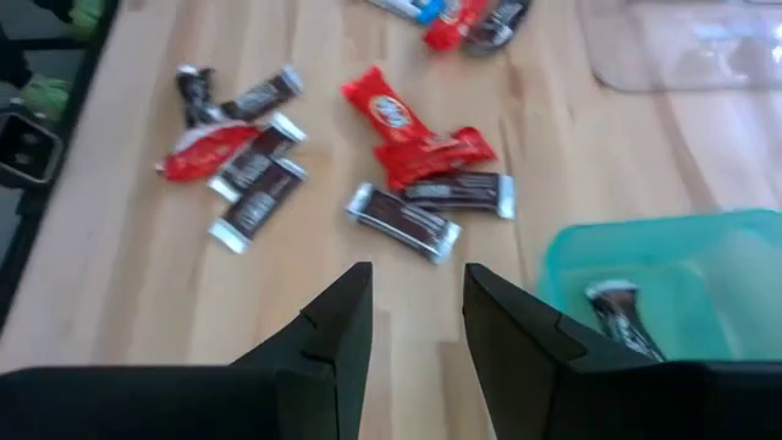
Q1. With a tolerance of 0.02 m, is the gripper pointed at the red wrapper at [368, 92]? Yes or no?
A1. no

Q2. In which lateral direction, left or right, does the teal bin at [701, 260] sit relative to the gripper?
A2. right

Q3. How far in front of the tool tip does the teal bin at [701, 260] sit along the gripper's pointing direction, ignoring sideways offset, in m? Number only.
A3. 0.128

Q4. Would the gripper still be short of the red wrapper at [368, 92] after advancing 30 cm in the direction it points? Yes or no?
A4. no

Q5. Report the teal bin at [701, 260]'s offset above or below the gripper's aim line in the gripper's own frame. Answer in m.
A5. 0.057 down

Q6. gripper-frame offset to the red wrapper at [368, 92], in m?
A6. 0.028 left / 0.039 up / 0.230 forward

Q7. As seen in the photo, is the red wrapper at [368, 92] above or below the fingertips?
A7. above

